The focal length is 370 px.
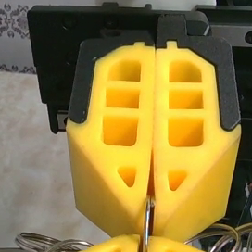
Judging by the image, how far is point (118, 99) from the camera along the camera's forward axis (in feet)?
0.37

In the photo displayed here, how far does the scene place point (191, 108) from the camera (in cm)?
11.4

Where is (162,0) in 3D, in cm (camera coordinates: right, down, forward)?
(1.5, -5.2, 15.1)

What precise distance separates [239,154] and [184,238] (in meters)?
0.08

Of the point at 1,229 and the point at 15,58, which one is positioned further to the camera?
the point at 15,58

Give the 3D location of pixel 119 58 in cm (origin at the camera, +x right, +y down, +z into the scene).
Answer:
(-0.2, -2.2, 12.0)

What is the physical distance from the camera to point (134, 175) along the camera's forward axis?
9.7 cm

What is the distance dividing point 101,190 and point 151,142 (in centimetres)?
1.9

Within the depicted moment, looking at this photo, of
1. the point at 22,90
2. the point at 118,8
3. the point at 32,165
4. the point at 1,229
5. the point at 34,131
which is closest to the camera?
the point at 118,8

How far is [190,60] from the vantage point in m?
0.12

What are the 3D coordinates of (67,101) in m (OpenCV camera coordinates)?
(-0.026, -0.011, 0.165)

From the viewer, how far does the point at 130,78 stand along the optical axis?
0.12 m

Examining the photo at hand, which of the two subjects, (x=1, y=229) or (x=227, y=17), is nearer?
(x=227, y=17)

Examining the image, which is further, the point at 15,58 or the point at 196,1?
the point at 15,58

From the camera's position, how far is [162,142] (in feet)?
0.33

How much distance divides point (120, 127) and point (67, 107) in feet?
0.22

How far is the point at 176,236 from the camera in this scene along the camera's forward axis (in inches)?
3.83

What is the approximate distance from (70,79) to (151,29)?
0.134 ft

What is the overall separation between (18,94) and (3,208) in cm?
24.9

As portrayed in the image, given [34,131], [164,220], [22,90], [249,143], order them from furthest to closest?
[22,90], [34,131], [249,143], [164,220]

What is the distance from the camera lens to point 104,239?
441 mm

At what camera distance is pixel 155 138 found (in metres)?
0.10
